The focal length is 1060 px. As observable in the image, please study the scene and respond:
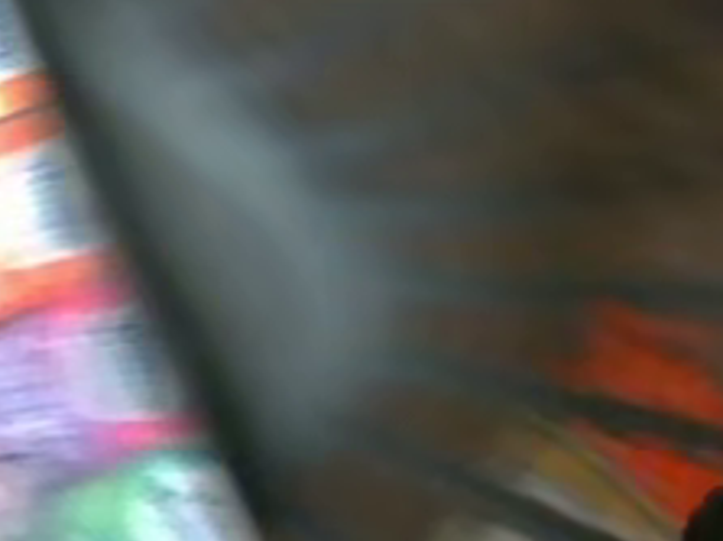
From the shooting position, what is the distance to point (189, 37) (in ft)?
1.230

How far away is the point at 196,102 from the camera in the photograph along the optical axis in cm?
38.2

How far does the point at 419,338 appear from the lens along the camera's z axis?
401 mm

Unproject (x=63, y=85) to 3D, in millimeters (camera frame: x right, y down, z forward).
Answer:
(-107, -67, 367)

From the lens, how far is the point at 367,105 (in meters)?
0.380

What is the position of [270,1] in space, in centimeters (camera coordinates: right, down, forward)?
(-3.2, -9.4, 36.7)

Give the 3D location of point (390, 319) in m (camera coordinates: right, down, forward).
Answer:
(0.009, 0.018, 0.405)

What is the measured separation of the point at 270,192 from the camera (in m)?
0.392

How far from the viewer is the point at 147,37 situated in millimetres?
374

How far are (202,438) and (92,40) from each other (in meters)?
0.151

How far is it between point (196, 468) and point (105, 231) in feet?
0.293

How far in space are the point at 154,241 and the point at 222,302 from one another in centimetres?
3.4

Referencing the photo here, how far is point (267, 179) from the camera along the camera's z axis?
39.2cm

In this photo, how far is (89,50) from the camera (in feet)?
1.214

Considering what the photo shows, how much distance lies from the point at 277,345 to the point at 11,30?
15.0 cm

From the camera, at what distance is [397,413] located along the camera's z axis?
400mm
